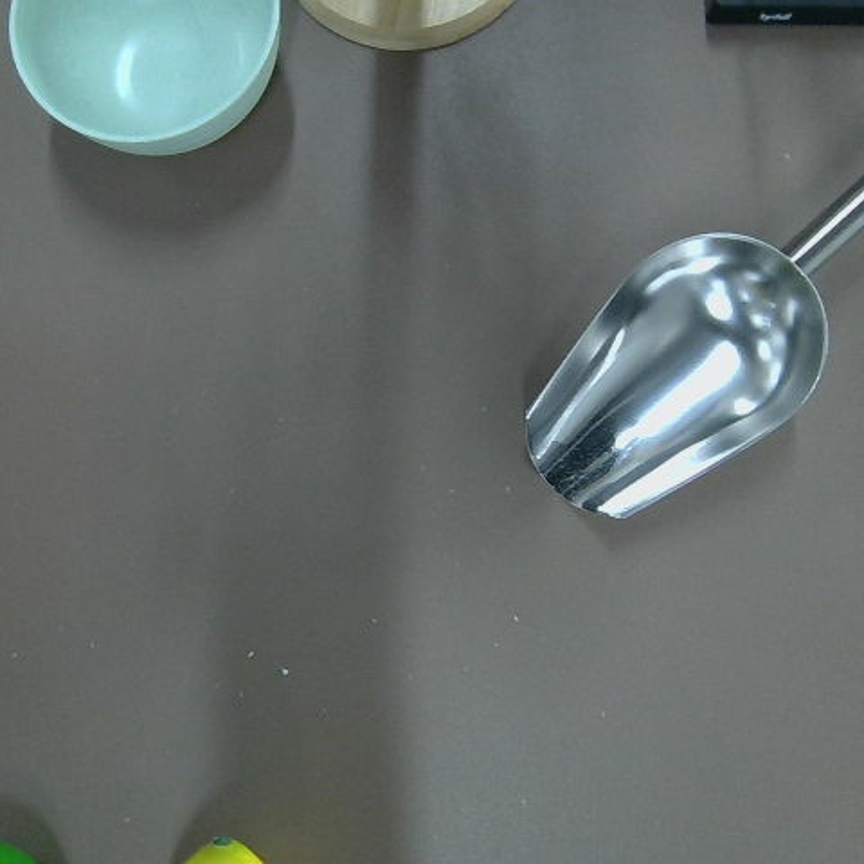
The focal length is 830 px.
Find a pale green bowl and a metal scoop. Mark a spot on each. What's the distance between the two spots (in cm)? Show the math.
Pale green bowl: at (143, 65), depth ~ 44.9 cm
Metal scoop: at (683, 396), depth ~ 39.7 cm
Gap across the image ~ 32.8 cm
Depth gap = 44.9 - 39.7 = 5.2 cm
Straight-line distance = sqrt(gap across the image**2 + depth gap**2) = sqrt(32.8**2 + 5.2**2) = 33.2 cm
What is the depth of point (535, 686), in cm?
40.6
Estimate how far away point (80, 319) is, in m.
0.445
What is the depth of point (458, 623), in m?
0.412
